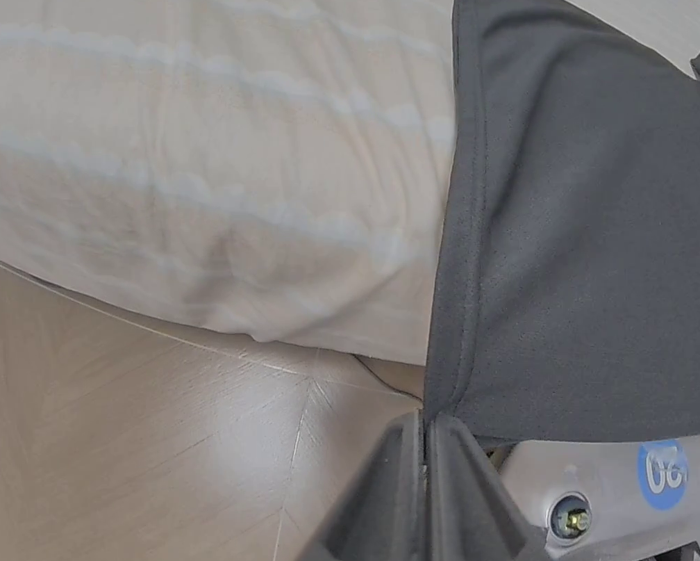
> What's the depth to the surface at [373, 234]? Use a full sentence.
The surface at [373, 234] appears at a camera distance of 19.0 cm.
> Estimate the distance between the camera and the surface at [346, 28]. Use a full sentence.
The range from the camera to the surface at [346, 28] is 21.9 cm.
> does the camera sit more than 50 cm from the surface at [583, 153]
No.
> What's the range from the camera to the surface at [189, 49]? Use a full sentence.
Looking through the camera, the surface at [189, 49] is about 19.0 cm away.
> Given 40 cm, is the surface at [202, 347] nearer the camera than that?
No.
